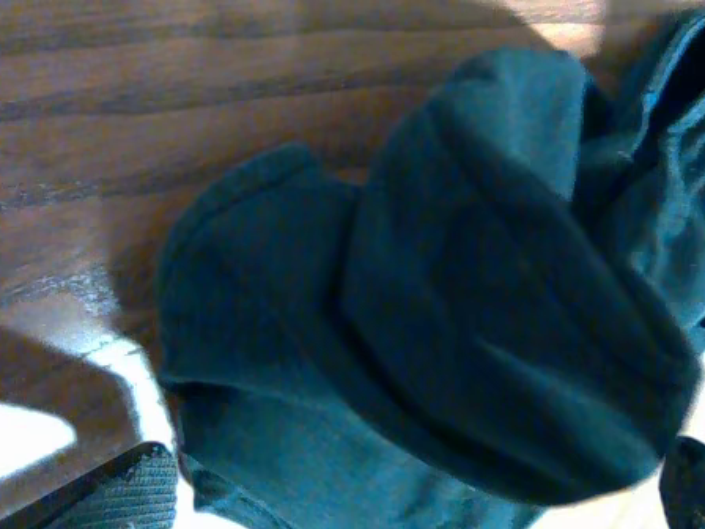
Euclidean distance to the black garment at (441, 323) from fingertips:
1.2 in.
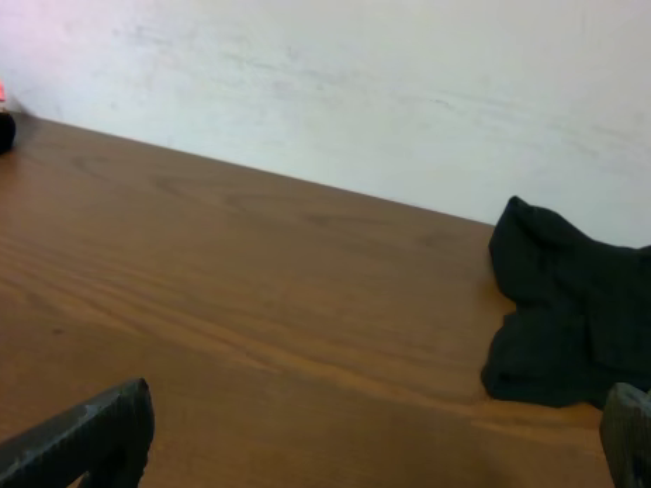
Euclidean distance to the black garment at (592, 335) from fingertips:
13.5 in.
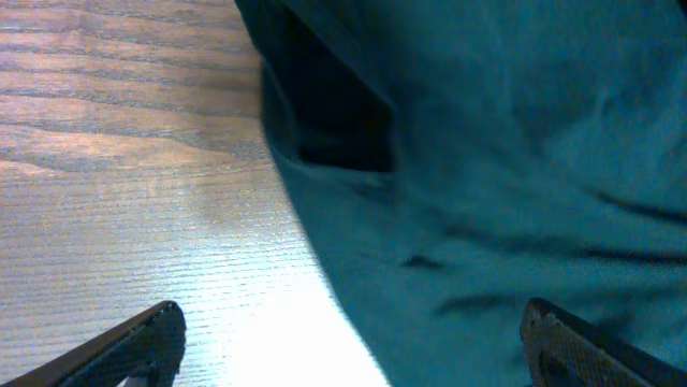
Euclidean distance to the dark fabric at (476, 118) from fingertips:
6.4 in.
